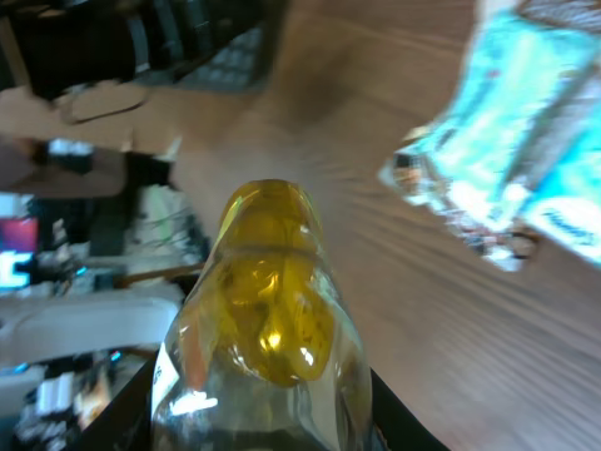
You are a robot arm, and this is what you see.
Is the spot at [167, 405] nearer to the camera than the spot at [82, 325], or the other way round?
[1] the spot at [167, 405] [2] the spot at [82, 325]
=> 1
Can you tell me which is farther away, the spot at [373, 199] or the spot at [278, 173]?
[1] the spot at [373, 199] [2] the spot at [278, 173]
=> 2
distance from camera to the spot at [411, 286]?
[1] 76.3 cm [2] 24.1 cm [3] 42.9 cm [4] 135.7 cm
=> 3
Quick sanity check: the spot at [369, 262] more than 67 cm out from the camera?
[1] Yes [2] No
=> 2
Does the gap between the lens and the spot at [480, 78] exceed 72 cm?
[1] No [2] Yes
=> 1
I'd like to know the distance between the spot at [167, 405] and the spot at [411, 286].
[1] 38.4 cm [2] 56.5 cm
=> 1
